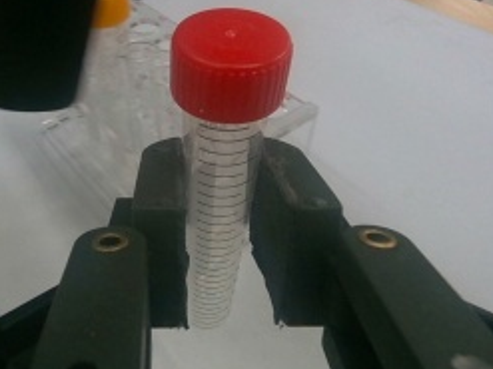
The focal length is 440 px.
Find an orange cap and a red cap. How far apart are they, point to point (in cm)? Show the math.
Orange cap: pixel (112, 10), depth ≈ 15.9 cm
Red cap: pixel (232, 46), depth ≈ 6.5 cm
Offset across the image ≈ 5.4 cm
Depth offset = 15.9 - 6.5 = 9.4 cm
Distance = √(offset across the image² + depth offset²) = √(5.4² + 9.4²) = 10.8 cm
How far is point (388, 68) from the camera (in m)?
0.338
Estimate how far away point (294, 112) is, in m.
0.189
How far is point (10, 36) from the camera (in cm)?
5.3
